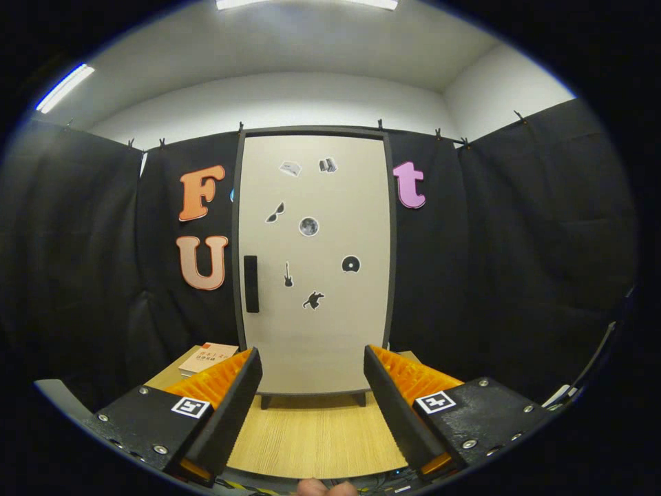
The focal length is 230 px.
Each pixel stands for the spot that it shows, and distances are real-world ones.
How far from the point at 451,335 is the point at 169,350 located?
5.100ft

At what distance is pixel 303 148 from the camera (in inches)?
19.42

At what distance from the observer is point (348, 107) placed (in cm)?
119.4

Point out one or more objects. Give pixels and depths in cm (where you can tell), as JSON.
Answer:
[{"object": "wooden table", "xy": [317, 437]}, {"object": "dark vertical handle", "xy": [251, 283], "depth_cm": 47.4}, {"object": "book", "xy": [208, 358], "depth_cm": 63.6}, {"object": "shoe cabinet", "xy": [317, 275], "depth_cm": 49.7}]

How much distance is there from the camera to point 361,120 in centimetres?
119.3

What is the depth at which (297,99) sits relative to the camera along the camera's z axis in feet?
3.780

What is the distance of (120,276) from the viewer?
72.9 centimetres

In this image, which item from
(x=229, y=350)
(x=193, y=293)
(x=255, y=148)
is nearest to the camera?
(x=255, y=148)

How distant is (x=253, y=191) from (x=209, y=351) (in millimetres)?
701

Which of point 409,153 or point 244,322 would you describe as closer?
point 244,322

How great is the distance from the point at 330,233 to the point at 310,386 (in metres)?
0.473

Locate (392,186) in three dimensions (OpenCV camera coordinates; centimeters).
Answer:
(15.1, -17.0, 51.1)

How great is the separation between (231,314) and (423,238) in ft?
3.313

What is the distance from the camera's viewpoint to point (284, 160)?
0.487 metres

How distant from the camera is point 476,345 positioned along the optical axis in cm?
88.7

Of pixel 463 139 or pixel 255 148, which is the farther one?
pixel 463 139

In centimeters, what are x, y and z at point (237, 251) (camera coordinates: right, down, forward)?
(-21.0, 0.9, 47.9)

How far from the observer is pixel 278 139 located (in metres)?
0.487
